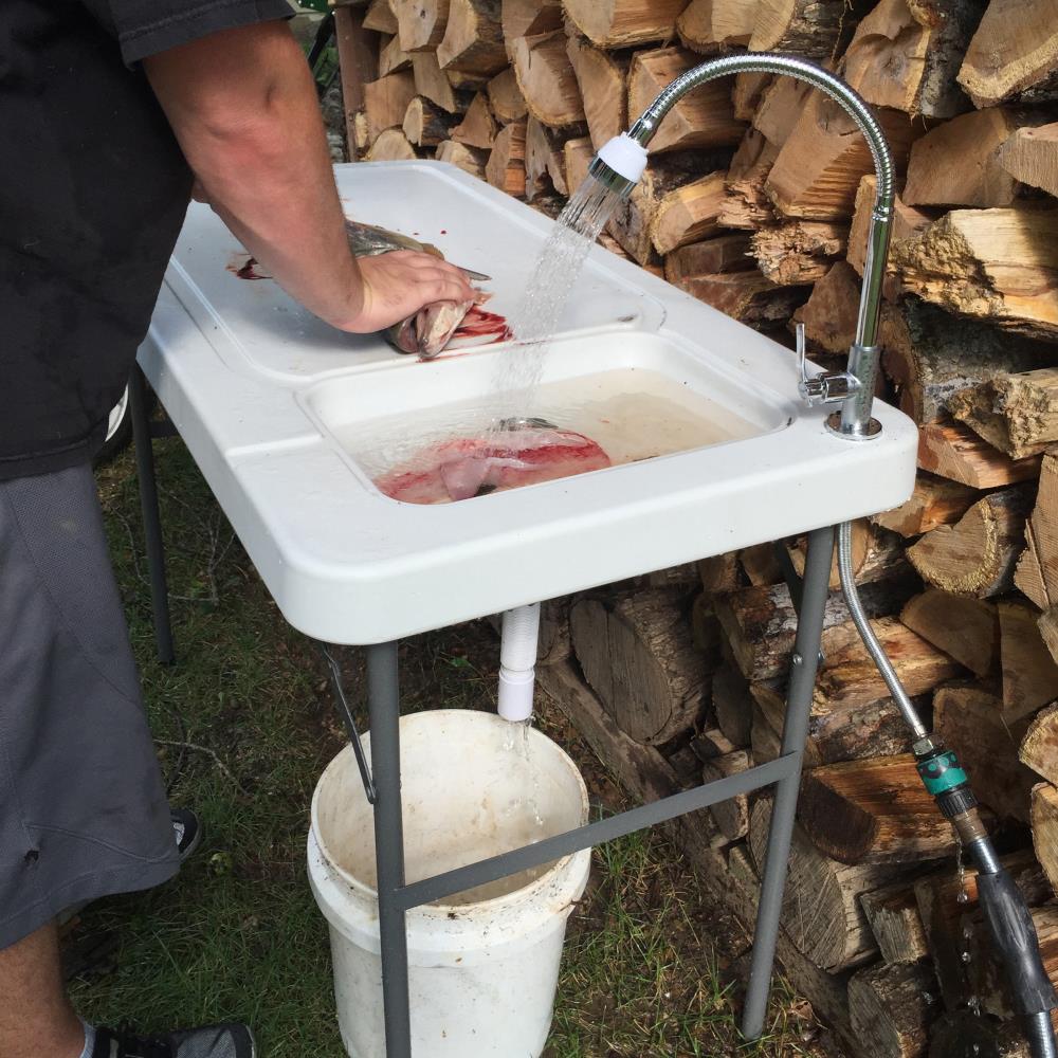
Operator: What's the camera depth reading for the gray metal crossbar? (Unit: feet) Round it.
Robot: 7ft
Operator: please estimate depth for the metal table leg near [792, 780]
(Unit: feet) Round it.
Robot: 7ft
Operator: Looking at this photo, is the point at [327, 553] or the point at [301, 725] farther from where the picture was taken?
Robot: the point at [301, 725]
